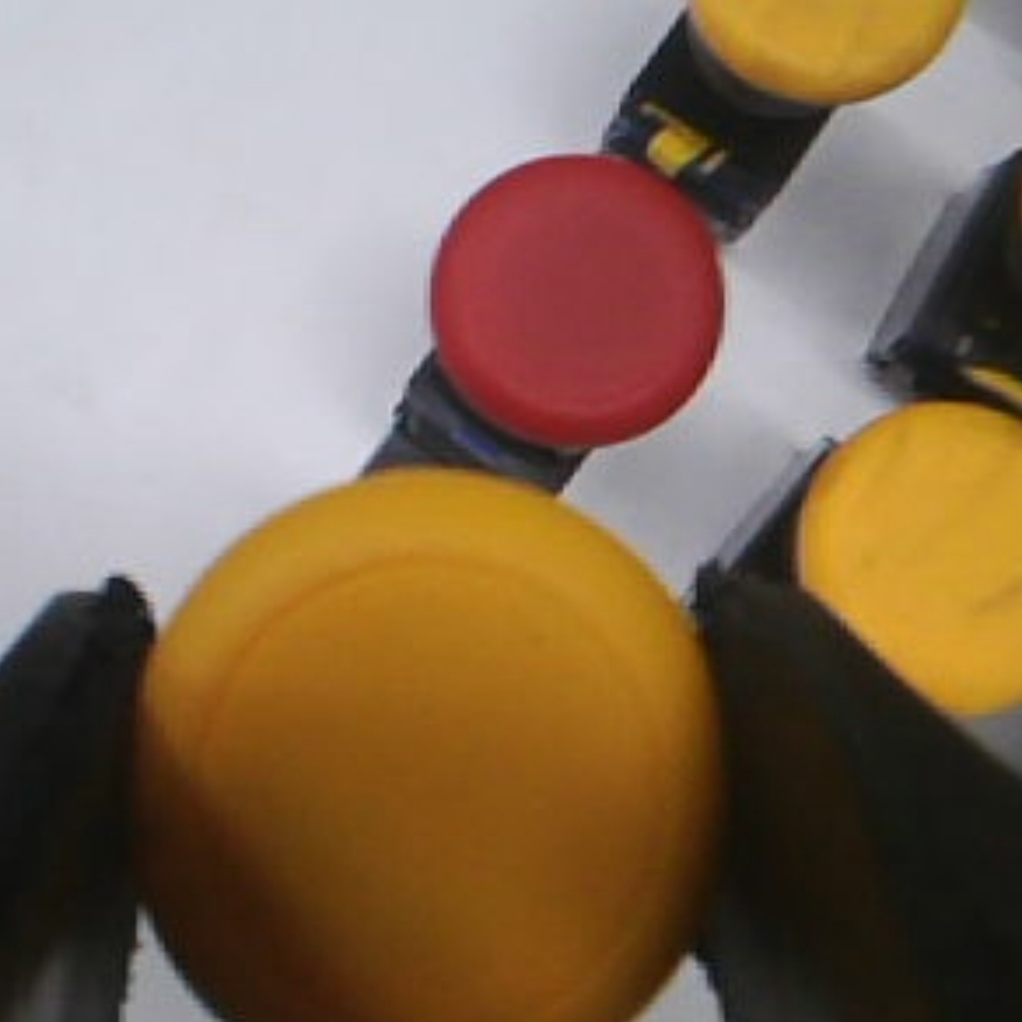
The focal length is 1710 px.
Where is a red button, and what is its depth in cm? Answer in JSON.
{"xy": [579, 281], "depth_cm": 21.9}
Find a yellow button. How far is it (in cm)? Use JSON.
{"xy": [432, 775], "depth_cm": 10.9}
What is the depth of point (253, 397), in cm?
29.0
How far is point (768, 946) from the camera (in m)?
0.107
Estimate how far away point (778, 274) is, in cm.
29.8
